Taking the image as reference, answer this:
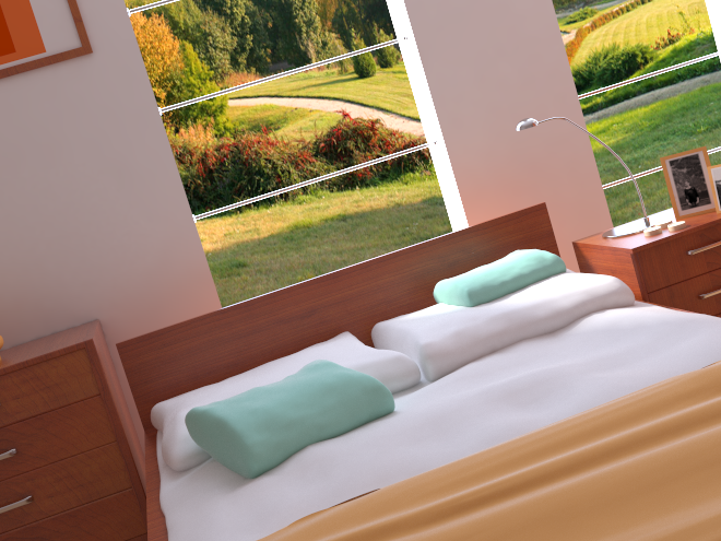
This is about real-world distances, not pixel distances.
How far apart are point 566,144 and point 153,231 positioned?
4.78 ft

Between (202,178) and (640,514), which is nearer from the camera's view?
(640,514)

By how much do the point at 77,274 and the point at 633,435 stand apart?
1984mm

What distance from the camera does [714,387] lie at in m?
1.79

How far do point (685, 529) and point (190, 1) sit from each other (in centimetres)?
438

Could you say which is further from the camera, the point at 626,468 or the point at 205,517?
the point at 205,517

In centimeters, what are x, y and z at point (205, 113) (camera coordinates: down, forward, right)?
(-85, 517, -83)

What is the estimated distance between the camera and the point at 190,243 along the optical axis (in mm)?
3153

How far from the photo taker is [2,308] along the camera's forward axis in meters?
3.03

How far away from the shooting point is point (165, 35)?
200 inches

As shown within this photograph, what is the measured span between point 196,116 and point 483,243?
252 cm

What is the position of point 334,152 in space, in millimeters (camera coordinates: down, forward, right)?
(-654, 5349, -143)

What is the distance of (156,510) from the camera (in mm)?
2182

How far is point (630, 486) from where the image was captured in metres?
1.51

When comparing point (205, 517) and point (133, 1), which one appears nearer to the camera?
point (205, 517)

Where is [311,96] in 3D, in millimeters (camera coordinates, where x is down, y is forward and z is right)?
(-956, 5299, -268)

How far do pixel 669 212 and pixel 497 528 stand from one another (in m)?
1.87

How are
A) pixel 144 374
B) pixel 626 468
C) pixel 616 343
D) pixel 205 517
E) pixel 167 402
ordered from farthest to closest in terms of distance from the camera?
pixel 144 374, pixel 167 402, pixel 616 343, pixel 205 517, pixel 626 468

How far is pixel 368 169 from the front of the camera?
539 centimetres

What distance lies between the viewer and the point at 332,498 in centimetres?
189

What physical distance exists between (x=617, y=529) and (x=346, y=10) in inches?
169

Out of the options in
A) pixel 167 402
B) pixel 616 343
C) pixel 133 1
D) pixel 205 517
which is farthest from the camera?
pixel 133 1

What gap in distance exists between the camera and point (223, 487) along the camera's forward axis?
211cm
